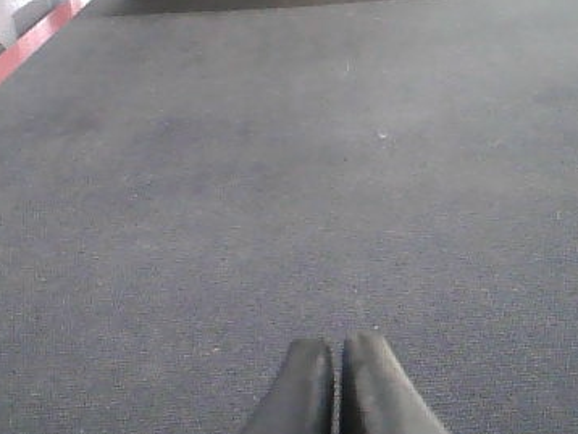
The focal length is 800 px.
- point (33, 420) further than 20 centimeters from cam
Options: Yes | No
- Yes
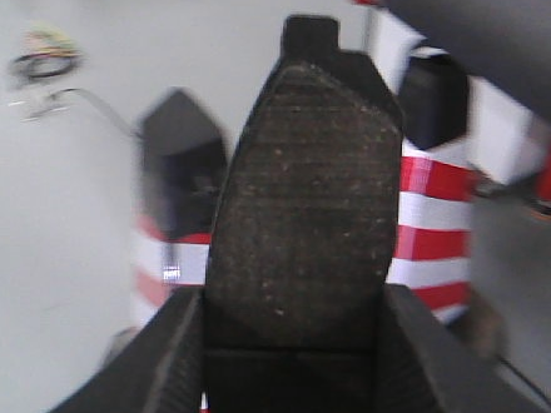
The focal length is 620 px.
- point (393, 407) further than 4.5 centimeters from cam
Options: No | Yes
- Yes
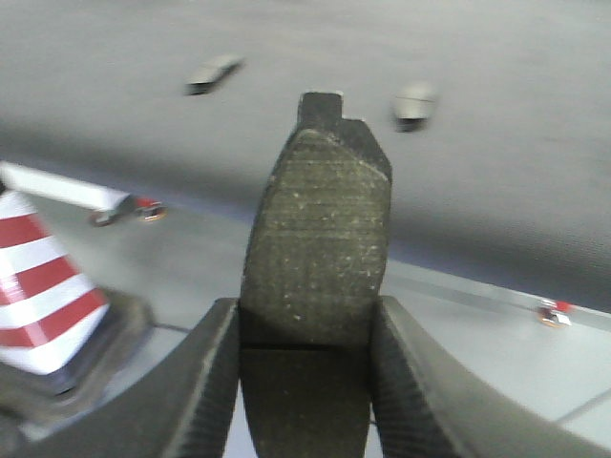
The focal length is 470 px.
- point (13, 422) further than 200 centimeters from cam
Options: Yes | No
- No
